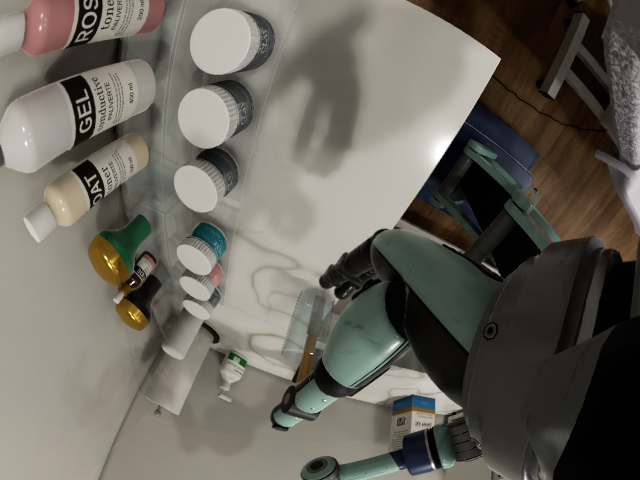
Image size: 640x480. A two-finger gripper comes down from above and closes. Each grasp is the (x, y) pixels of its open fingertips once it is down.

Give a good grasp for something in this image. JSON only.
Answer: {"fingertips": [[232, 5], [236, 79]]}

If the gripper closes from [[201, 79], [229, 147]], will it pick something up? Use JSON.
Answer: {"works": true}

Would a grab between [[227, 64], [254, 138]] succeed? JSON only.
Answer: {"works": false, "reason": "slips"}

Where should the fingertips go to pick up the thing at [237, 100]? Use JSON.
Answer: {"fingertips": [[204, 77], [231, 146]]}

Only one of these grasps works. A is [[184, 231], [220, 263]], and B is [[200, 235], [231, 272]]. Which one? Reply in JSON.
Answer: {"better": "A", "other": "finger_hits_object"}

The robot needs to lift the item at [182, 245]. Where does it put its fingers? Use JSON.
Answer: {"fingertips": [[182, 230], [223, 264]]}

